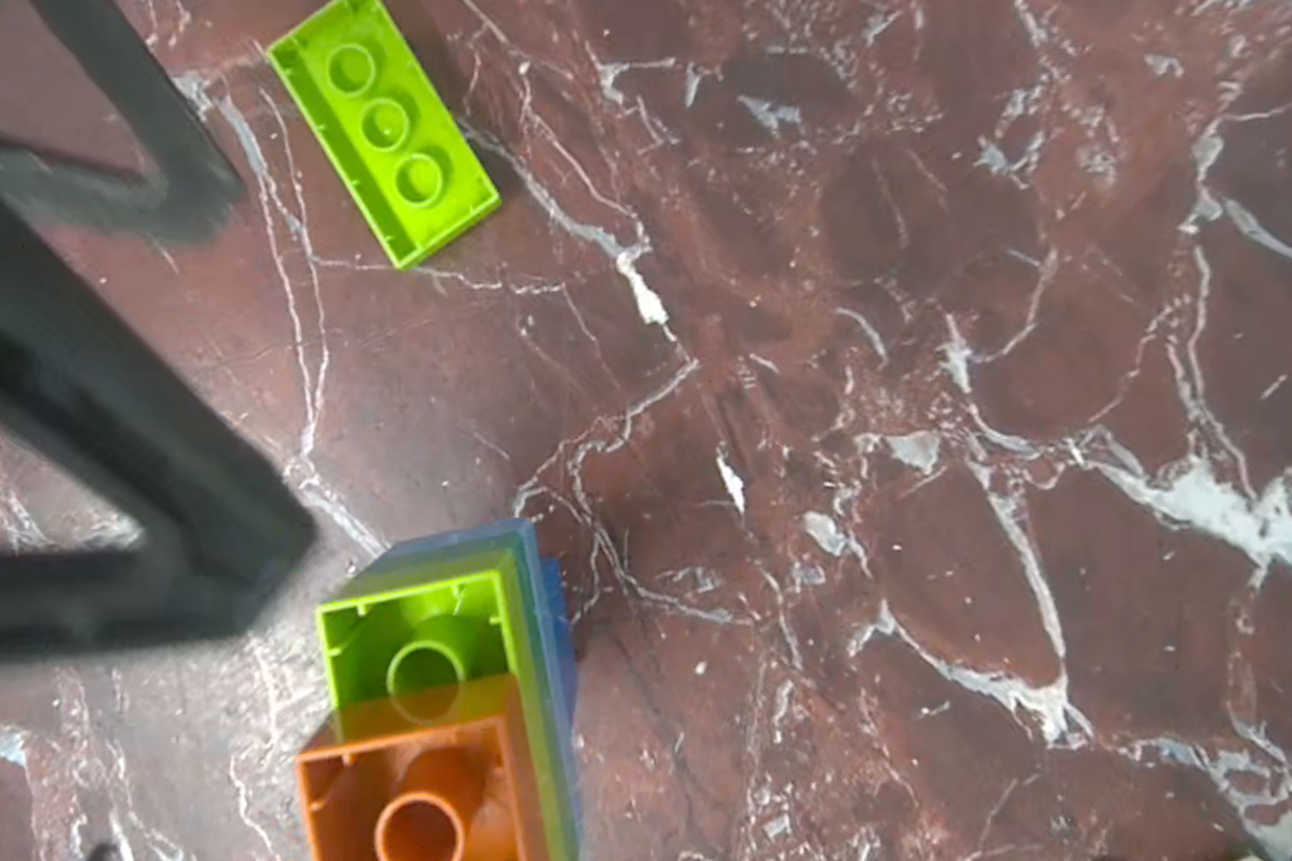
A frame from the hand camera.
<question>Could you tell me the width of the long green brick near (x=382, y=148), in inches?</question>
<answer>1.3</answer>
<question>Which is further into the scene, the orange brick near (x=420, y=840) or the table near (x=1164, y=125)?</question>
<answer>table</answer>
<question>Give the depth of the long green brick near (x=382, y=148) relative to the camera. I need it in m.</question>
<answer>0.247</answer>
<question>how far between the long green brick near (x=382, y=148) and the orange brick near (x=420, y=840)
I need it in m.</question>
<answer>0.161</answer>
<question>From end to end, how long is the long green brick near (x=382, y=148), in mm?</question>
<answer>66</answer>
